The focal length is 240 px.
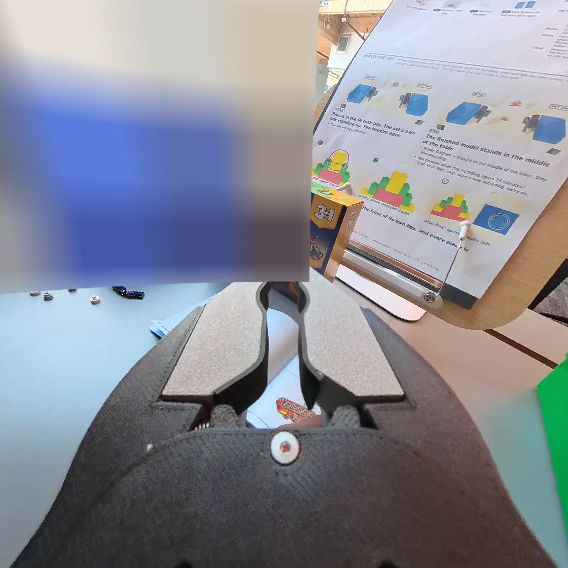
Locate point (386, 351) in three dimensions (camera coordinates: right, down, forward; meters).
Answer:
(0.033, 0.022, 0.077)

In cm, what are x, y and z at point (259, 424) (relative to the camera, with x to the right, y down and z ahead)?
(-1.9, 10.5, 17.9)

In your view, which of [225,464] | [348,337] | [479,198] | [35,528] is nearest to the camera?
[225,464]

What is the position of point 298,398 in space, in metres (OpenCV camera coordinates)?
(0.012, 0.098, 0.204)

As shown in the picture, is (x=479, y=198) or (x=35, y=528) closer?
(x=35, y=528)

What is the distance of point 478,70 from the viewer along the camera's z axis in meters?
0.272

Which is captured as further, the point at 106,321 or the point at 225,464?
the point at 106,321

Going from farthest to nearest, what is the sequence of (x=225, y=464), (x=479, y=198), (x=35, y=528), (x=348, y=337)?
(x=479, y=198), (x=35, y=528), (x=348, y=337), (x=225, y=464)

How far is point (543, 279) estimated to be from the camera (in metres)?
0.233

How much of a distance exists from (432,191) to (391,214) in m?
0.048

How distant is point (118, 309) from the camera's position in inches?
9.81

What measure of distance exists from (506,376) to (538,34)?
1.261ft

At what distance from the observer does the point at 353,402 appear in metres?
0.063

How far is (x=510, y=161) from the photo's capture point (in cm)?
24.9

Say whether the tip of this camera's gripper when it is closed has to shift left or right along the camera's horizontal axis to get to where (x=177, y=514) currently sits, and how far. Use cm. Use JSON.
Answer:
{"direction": "left", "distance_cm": 1.8}

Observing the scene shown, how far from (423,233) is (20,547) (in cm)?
38.5

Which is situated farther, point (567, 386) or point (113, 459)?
point (567, 386)

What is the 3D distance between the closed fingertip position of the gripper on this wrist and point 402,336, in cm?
23.2

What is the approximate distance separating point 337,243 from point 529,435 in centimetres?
26.0

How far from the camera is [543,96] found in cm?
24.4

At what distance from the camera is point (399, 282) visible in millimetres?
270

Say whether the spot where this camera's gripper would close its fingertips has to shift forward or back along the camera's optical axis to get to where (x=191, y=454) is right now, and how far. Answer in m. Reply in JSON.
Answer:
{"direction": "back", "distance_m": 0.104}

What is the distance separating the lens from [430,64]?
0.294 metres

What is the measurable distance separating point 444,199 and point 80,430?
391 millimetres

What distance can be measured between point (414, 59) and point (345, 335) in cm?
40.2

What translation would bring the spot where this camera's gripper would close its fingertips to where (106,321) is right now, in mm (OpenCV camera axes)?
(-174, 50, 81)

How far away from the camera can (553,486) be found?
0.637 feet
